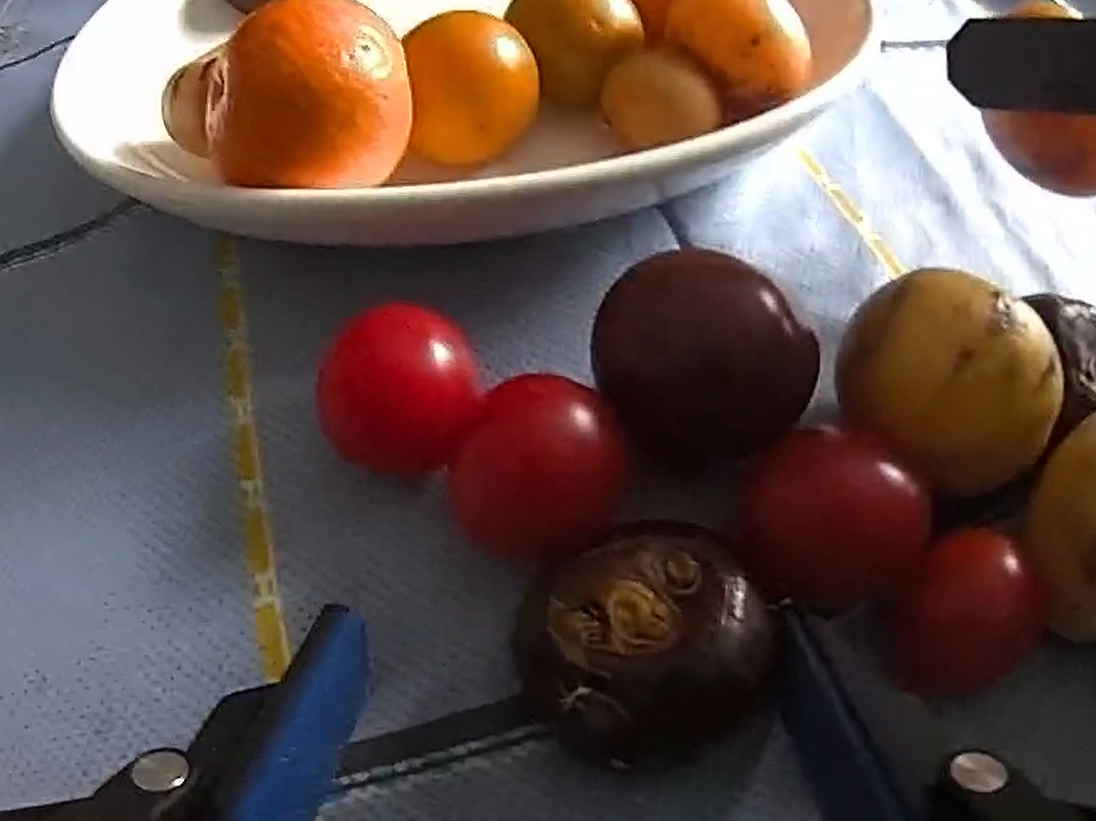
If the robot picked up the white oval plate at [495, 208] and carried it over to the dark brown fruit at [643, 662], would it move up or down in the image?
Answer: Down
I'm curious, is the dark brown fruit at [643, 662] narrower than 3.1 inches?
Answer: Yes
